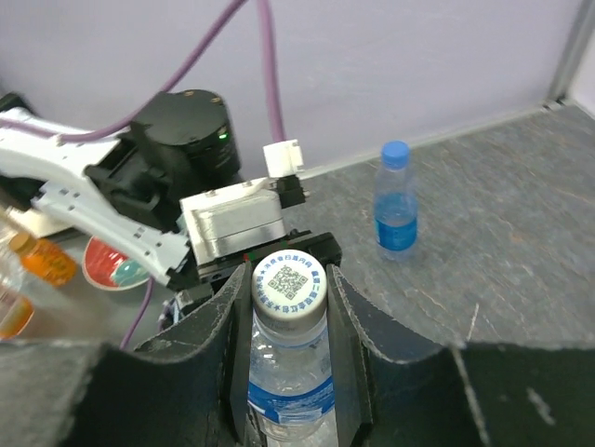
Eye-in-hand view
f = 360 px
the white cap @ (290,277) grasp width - 0.024 meters
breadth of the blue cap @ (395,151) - 0.031 meters
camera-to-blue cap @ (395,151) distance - 0.434 meters
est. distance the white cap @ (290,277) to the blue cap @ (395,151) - 0.346 meters
